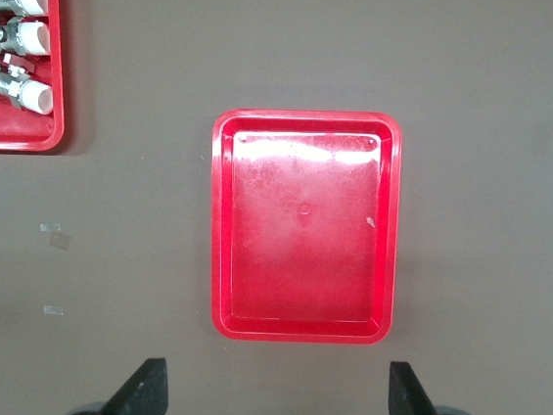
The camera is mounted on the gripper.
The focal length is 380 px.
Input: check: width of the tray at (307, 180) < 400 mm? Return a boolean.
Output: True
